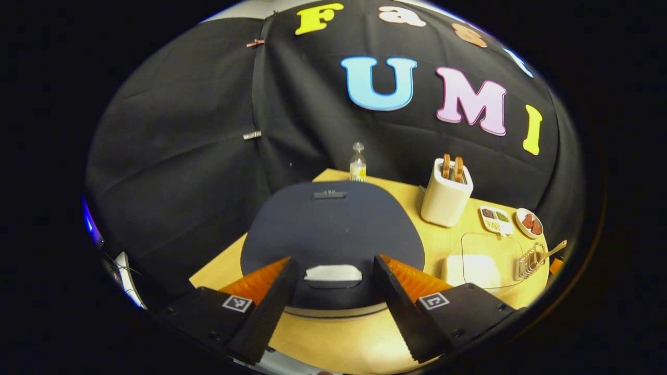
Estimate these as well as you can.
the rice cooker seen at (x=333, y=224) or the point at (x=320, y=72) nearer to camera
The rice cooker seen at (x=333, y=224).
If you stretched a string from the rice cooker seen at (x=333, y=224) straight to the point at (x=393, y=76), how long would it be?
710 mm.
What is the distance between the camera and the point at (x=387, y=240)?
168 mm.
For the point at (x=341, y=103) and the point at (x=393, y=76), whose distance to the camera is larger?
The point at (x=341, y=103).
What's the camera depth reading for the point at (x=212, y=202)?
656 mm.
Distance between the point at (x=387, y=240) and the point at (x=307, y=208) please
112 mm.
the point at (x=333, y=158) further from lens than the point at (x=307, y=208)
Yes.
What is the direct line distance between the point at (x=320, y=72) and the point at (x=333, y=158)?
507 mm.
